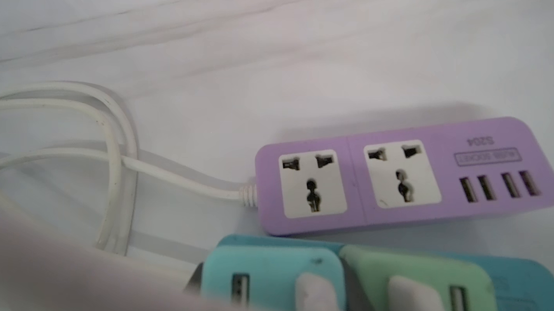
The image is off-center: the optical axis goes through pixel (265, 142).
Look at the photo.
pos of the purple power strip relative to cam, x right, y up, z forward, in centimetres (11.3, -1.8, 14.0)
